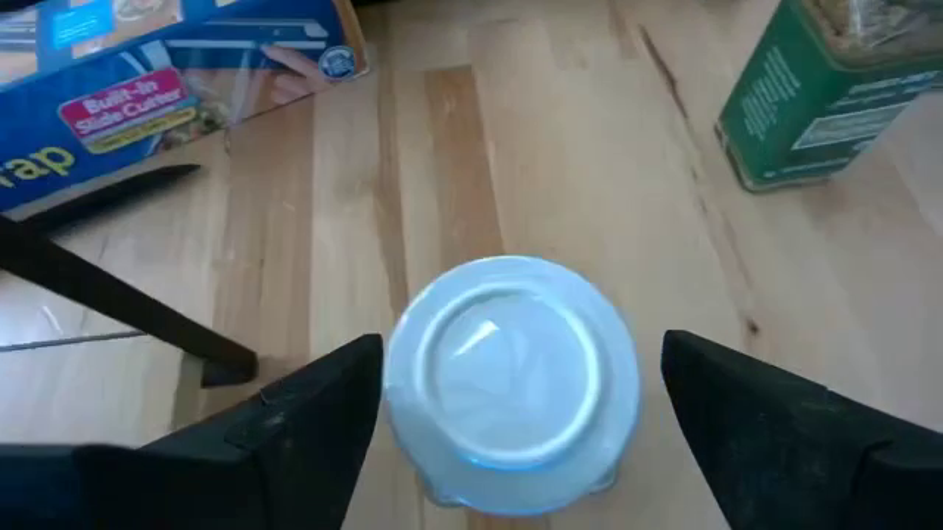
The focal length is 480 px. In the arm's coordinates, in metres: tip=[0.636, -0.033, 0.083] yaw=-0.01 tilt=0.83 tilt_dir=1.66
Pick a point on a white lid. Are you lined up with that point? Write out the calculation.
White lid: at (513, 374)
Spot straight below the gripper: (519, 352)
Gap right in the picture ≈ 0.000 m
Gap up in the picture ≈ -0.011 m
Picture right, in the arm's axes = (cos(yaw), sin(yaw)) = (cos(-0.01), sin(-0.01)) = (1.000, -0.010)
Picture up, in the arm's axes = (-sin(yaw), cos(yaw)) = (0.010, 1.000)
Move = gap right × picture right + gap up × picture up = 0.000 × (1.000, -0.010) + (-0.011) × (0.010, 1.000) = (0.000, -0.011) m
Goal = tip + move = (0.636, -0.033) + (0.000, -0.011) = (0.636, -0.044) m
Distance to move = √(0.000² + (-0.011)²) = 0.011 m
Lined up (within 0.02 m)? 0.011 < 0.02, so yes
